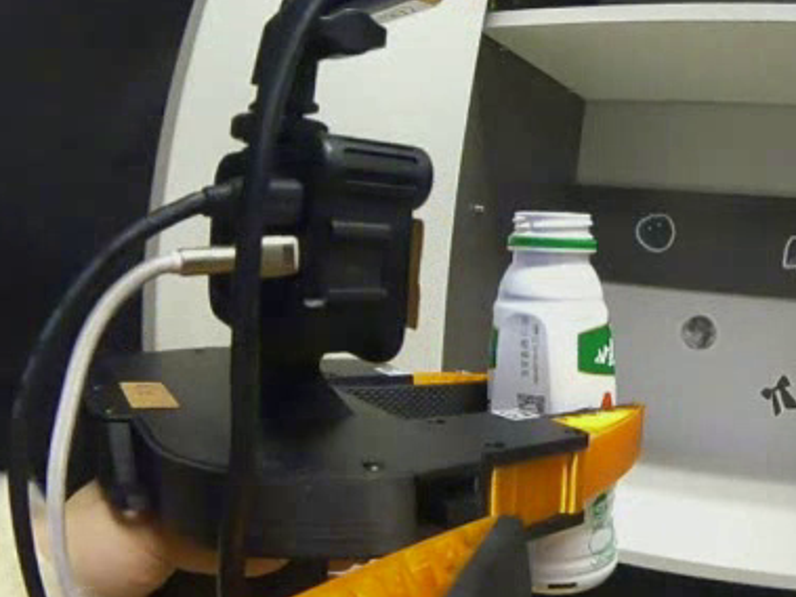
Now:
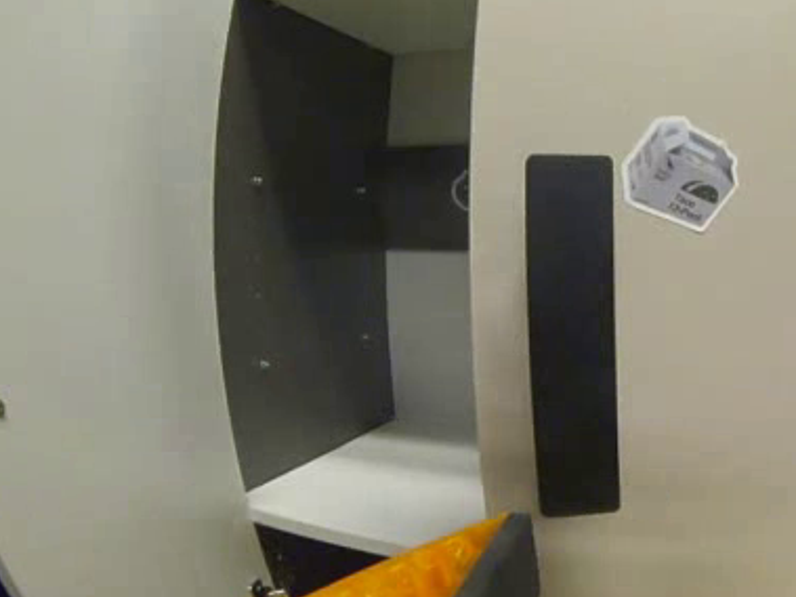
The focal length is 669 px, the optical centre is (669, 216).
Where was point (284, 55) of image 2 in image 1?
[507, 96]
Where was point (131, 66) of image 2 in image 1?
[388, 95]
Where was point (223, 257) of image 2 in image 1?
[444, 276]
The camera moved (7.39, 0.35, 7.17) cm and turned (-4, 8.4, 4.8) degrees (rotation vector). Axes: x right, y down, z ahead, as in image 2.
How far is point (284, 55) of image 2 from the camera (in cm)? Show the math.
In image 1: (507, 96)
Lens distortion: too large to triangulate
Depth by eye ~ 46.7 cm
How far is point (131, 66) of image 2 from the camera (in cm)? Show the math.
In image 1: (388, 95)
Lens distortion: too large to triangulate
Depth by eye ~ 29.7 cm
